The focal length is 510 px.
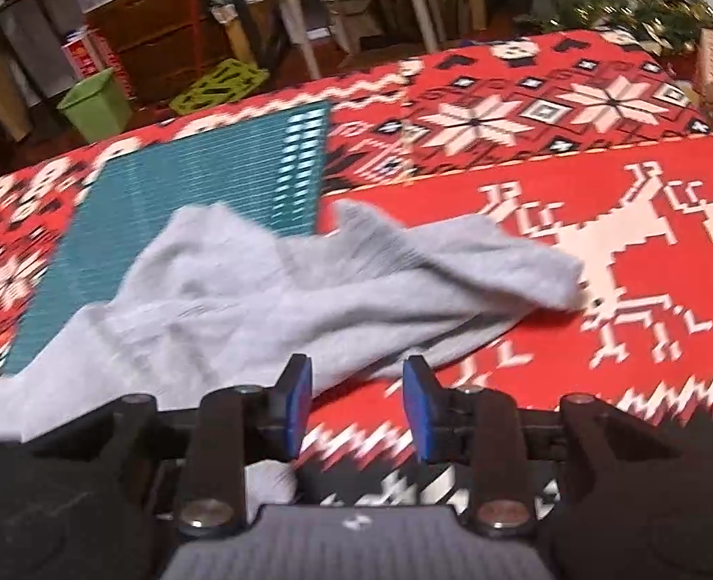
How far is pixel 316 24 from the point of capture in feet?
5.868

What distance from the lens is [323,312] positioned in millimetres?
281

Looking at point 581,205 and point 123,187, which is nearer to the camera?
point 581,205

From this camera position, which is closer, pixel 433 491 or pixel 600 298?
pixel 433 491

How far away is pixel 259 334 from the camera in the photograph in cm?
28.7

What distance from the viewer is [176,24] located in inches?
62.35

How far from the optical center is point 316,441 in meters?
0.270

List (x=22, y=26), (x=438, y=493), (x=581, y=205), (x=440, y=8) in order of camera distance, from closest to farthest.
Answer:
(x=438, y=493) < (x=581, y=205) < (x=440, y=8) < (x=22, y=26)

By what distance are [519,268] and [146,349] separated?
0.217 m

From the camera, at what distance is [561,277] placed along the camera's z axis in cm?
25.6

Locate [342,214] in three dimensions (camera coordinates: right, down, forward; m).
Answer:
(-0.009, -0.048, 0.318)

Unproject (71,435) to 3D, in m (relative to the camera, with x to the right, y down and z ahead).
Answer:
(-0.047, 0.025, 0.072)

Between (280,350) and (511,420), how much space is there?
0.215 m

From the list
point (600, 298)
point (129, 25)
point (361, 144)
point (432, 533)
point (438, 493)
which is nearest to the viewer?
point (432, 533)

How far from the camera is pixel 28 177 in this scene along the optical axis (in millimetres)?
620

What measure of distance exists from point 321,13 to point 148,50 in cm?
68.8

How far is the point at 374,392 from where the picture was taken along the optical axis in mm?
281

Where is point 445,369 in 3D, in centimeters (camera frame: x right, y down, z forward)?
(4.9, 4.4, 27.8)

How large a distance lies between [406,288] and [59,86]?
265.5 cm

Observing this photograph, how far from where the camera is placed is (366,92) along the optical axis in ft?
1.620

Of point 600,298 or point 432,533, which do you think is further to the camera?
point 600,298

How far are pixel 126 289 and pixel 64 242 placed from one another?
0.196 meters

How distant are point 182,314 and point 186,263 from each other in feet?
0.144
